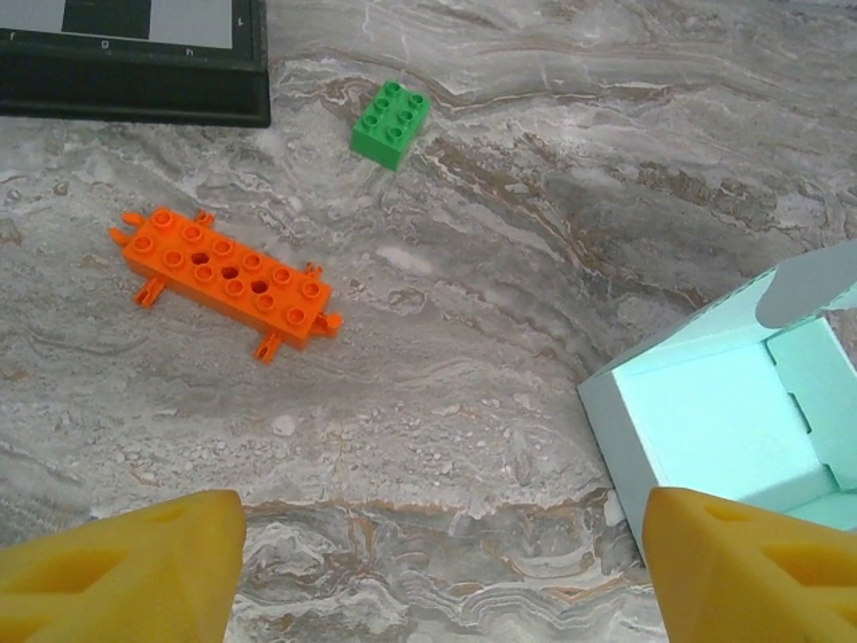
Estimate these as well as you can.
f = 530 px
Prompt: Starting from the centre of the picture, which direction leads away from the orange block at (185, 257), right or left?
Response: right

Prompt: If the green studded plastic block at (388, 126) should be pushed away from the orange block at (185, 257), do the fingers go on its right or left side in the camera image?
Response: left

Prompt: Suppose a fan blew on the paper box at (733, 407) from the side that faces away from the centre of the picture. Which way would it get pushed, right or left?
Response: left

